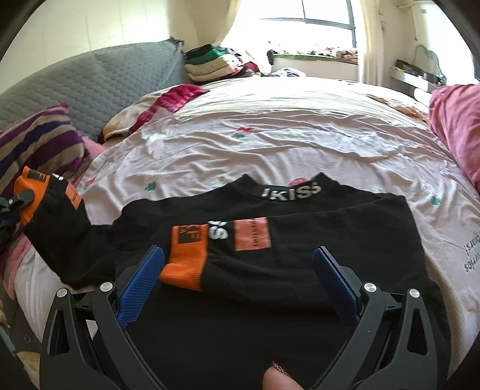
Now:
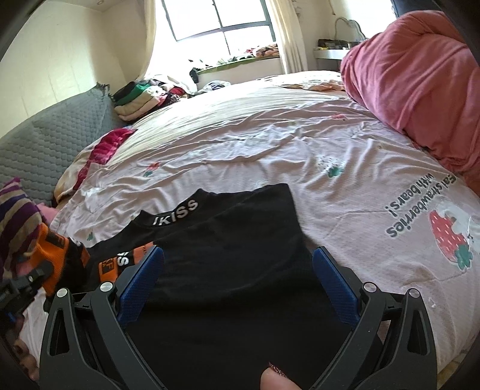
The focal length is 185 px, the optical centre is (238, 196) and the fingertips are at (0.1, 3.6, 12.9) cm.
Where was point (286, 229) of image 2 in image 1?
[414, 242]
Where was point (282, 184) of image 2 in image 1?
[403, 197]
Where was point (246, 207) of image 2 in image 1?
[379, 209]
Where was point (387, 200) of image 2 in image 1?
[464, 241]
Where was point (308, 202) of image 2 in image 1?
[419, 221]
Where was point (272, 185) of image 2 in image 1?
[395, 194]
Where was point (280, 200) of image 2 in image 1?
[405, 212]
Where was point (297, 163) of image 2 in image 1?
[406, 181]
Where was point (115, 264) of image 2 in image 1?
[204, 235]
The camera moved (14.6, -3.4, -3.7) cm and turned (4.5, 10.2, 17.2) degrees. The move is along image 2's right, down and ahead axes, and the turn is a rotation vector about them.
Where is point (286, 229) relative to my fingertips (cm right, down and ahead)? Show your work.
Same point in image 1: (414, 242)
Lens distortion: too large to triangulate
Depth by eye: about 22.1 cm
Right of the camera: about 6.0 cm
Down from the camera: about 4.1 cm
From the fingertips = (right, down, depth) - fingertips = (6.0, 4.1, 22.1) - (0.1, 3.6, 12.9) = (5.9, 0.5, 9.2) cm
Would the fingertips close on that exact spot? no
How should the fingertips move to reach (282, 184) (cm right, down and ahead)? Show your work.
Same point in image 1: (403, 197)
Lens distortion: too large to triangulate
Depth by eye: about 28.6 cm
Right of the camera: about 7.0 cm
Down from the camera: about -1.9 cm
From the fingertips = (right, down, depth) - fingertips = (7.0, -1.9, 28.6) - (0.1, 3.6, 12.9) = (6.9, -5.5, 15.7) cm
Would the fingertips close on that exact spot? no
